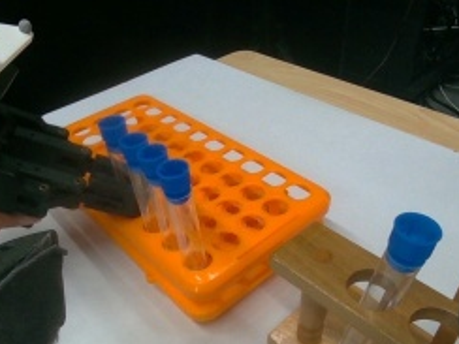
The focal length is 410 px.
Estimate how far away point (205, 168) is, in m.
0.322
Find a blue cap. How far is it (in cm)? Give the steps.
Location: (414, 237)
Edge pixels: (395, 265), (426, 216)
Apparent span = sqrt((426 - 395)^2 + (265 - 216)^2) = 58 px
Real span: about 2.1 cm
Distance = focal length * real span / apparent span = 410 * 2.1 / 58 = 14.8 cm
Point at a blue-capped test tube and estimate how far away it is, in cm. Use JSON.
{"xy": [151, 155], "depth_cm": 21.8}
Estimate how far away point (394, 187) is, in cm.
35.5
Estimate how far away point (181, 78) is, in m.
0.562
